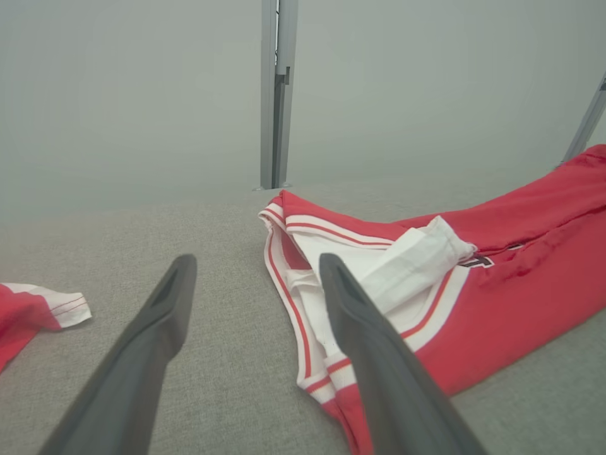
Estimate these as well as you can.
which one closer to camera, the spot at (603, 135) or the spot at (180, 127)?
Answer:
The spot at (180, 127) sits closer.
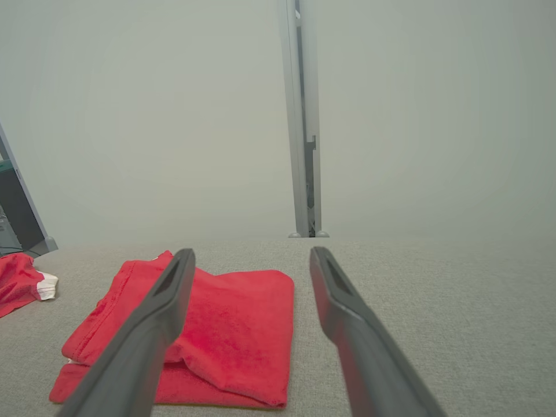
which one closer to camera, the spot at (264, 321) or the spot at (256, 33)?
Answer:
The spot at (264, 321) sits closer.
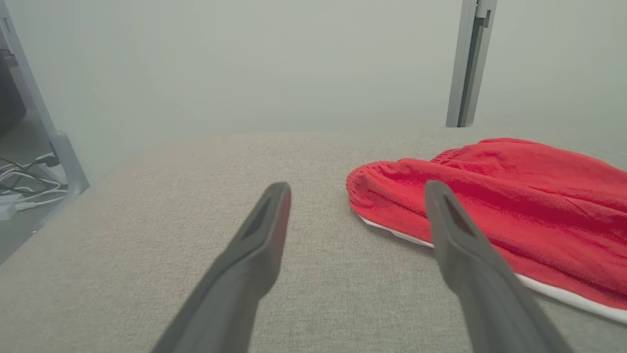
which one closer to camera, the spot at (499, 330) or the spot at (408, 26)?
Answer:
The spot at (499, 330) sits closer.
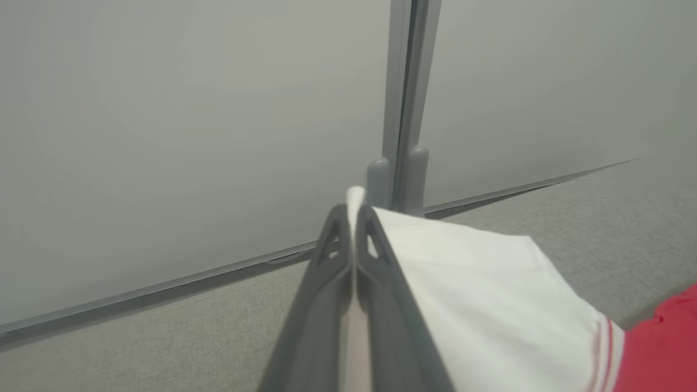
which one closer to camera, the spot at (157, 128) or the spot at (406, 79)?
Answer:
The spot at (157, 128) sits closer.
